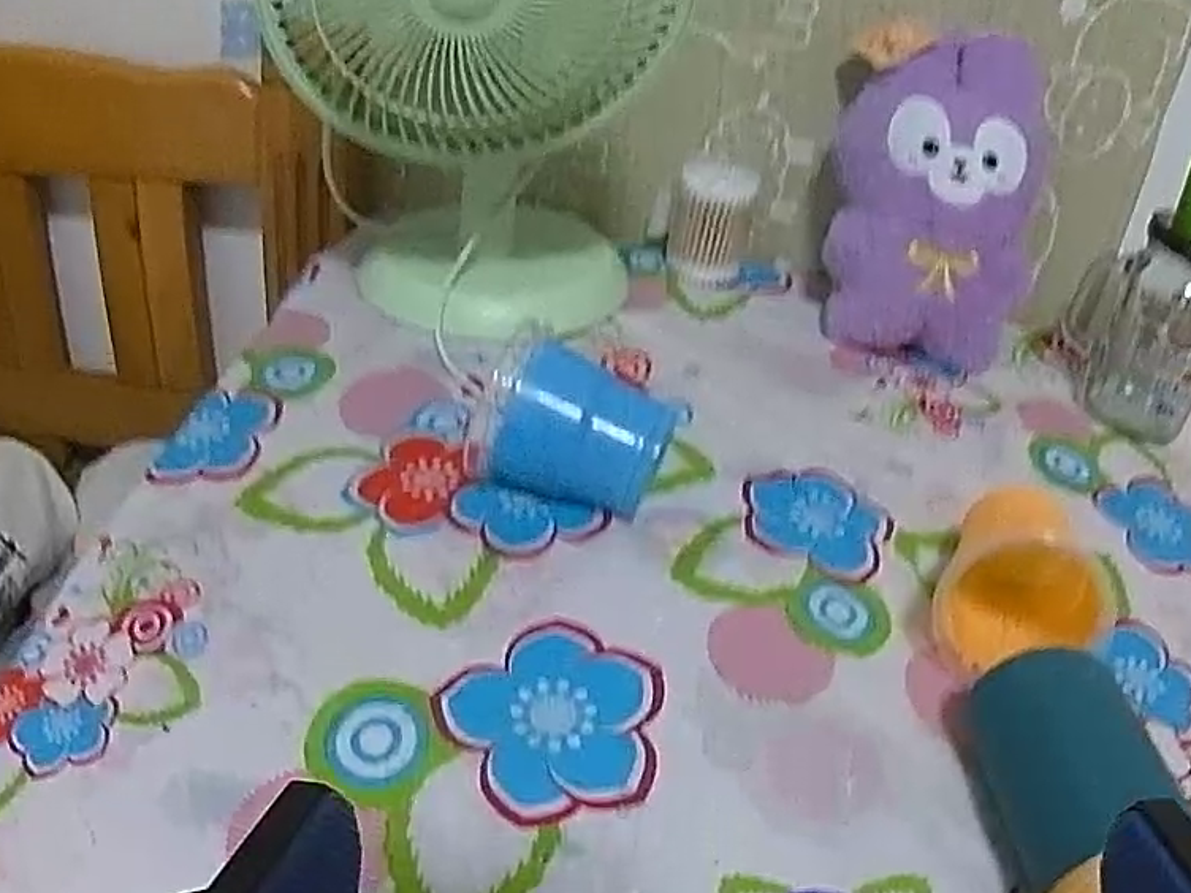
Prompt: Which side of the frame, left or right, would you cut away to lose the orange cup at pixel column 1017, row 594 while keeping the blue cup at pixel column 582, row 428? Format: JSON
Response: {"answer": "right"}

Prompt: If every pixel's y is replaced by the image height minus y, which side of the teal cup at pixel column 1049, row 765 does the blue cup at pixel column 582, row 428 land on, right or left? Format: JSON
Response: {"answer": "left"}

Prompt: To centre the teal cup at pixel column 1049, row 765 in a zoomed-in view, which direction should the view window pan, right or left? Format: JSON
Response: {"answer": "right"}

